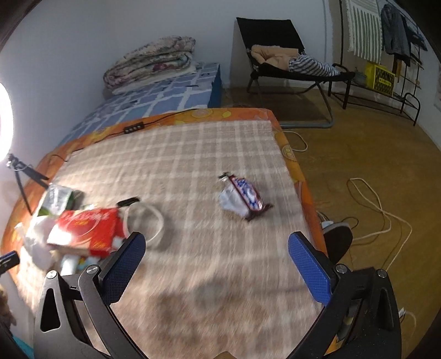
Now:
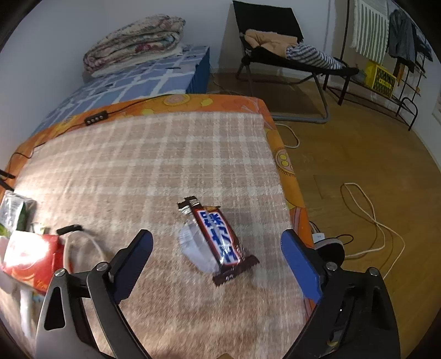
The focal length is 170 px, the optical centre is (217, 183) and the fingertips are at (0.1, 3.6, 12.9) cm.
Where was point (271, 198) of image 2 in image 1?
[280, 175]
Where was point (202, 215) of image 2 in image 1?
[235, 181]
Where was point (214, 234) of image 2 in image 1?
[244, 191]
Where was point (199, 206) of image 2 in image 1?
[233, 176]
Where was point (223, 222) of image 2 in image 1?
[249, 184]
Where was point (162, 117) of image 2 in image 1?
[195, 126]
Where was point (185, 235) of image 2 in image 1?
[223, 197]
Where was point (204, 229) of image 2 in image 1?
[237, 188]
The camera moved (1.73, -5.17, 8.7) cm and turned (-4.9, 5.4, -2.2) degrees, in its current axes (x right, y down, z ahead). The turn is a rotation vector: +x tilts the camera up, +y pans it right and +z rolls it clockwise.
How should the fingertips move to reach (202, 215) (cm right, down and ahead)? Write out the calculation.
Same point in image 1: (235, 181)
Lens distortion: small
With the camera's turn undone = (235, 181) rotated by (4.9, -5.4, 2.2) degrees = (219, 167)
Disparity in y = 167 - 215 = -48 px
Pixels from centre = 167 - 183 = -16 px
Depth = (focal length * move down - pixels from centre * move ahead) / disparity = (170 * (-5.17) - (-16) * 8.7) / (-48) = (-878.9 - (-139.2)) / (-48) = -739.7 / (-48) = 15.4 cm
Right of the camera = (x - centre x) * depth / focal length = (202 - 217) * 15.4 / 170 = -1.4 cm
Down from the camera = (y - centre y) * depth / focal length = (215 - 183) * 15.4 / 170 = 2.9 cm
Offset = (right, down, depth) - fingertips = (-1.4, 2.9, 15.4) - (0.1, 3.6, 12.9) = (-1.5, -0.7, 2.5) cm
Between the fingers? no
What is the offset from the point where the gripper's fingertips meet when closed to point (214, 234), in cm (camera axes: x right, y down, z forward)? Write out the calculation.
Same point in image 1: (244, 191)
Lens distortion: small
With the camera's turn undone = (244, 191) rotated by (4.9, -5.4, 2.2) degrees = (228, 177)
Disparity in y = 177 - 234 = -57 px
Pixels from centre = 177 - 183 = -6 px
Depth = (focal length * move down - pixels from centre * move ahead) / disparity = (170 * (-5.17) - (-6) * 8.7) / (-57) = (-878.9 - (-52.2)) / (-57) = -826.7 / (-57) = 14.5 cm
Right of the camera: about -0.2 cm
Down from the camera: about 4.5 cm
Offset = (right, down, depth) - fingertips = (-0.2, 4.5, 14.5) - (0.1, 3.6, 12.9) = (-0.3, 0.9, 1.6) cm
Between the fingers? maybe
